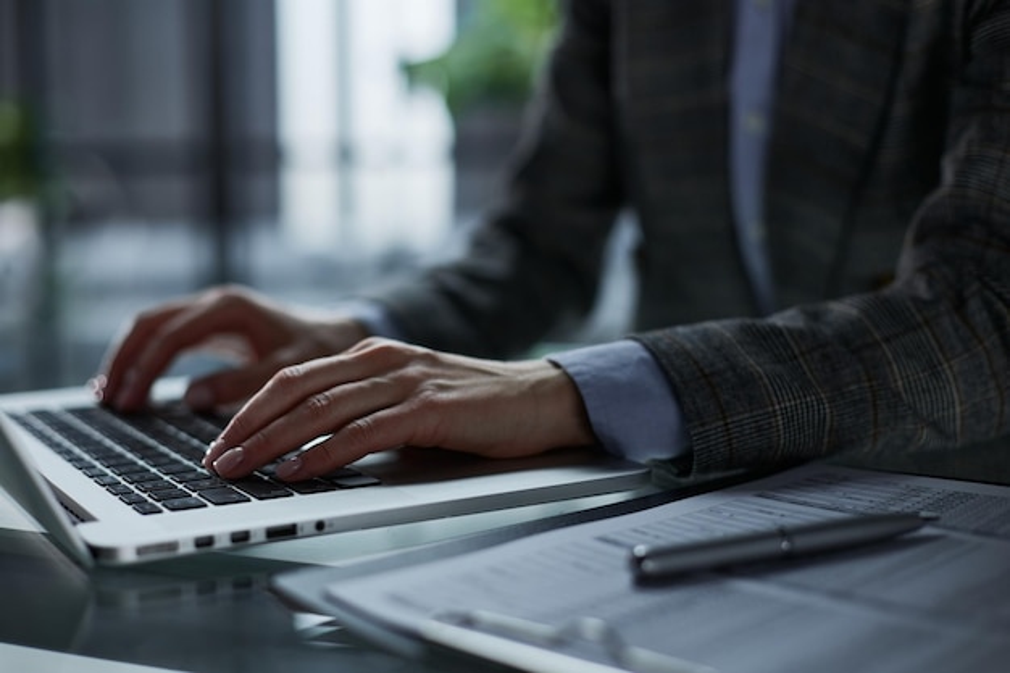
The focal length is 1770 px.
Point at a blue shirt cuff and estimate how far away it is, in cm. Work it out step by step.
Position in the image: (628, 401)
Edge pixels: (583, 349), (675, 457)
Apparent size = √((675 - 583)² + (457 - 349)²) = 142 px
Physical size ≈ 6.4 cm
Distance from the camera = focal length · physical size / apparent size = 1770 · 6.4 / 142 = 79.8 cm
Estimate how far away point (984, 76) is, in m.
0.945
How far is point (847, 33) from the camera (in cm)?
106.8
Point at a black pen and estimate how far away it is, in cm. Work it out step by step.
Position in the image: (770, 543)
Edge pixels: (631, 565), (934, 517)
Apparent size = √((934 - 631)² + (565 - 517)²) = 307 px
Physical size ≈ 11.4 cm
Distance from the camera = focal length · physical size / apparent size = 1770 · 11.4 / 307 = 65.7 cm
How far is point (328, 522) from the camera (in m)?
0.693
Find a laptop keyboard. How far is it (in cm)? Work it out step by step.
Position in the image: (162, 459)
Edge pixels: (13, 417), (378, 481)
Apparent size = √((378 - 13)² + (481 - 417)²) = 371 px
Physical size ≈ 17.0 cm
Distance from the camera = focal length · physical size / apparent size = 1770 · 17.0 / 371 = 81.1 cm
